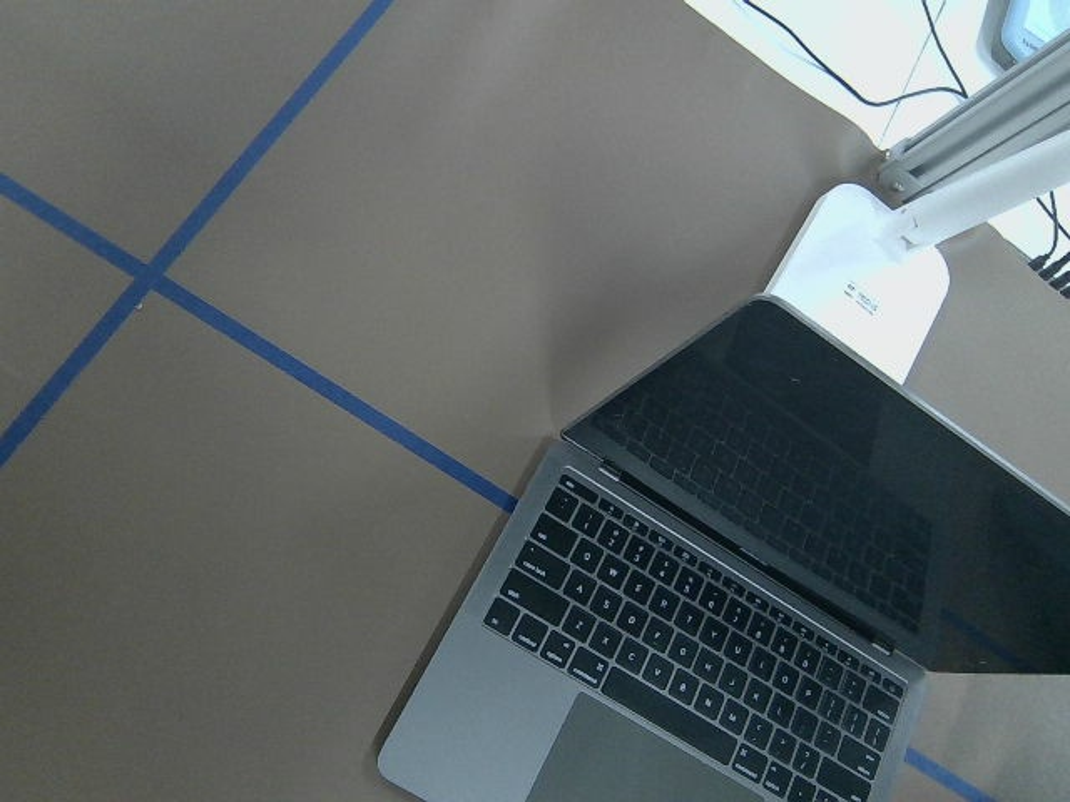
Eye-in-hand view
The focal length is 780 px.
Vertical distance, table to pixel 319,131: 0.000 metres.
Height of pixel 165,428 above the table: 0.000 metres.
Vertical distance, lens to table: 0.461 metres.
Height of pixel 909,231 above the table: 0.045 metres.
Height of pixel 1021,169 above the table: 0.137 metres.
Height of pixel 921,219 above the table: 0.058 metres.
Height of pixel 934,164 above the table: 0.042 metres.
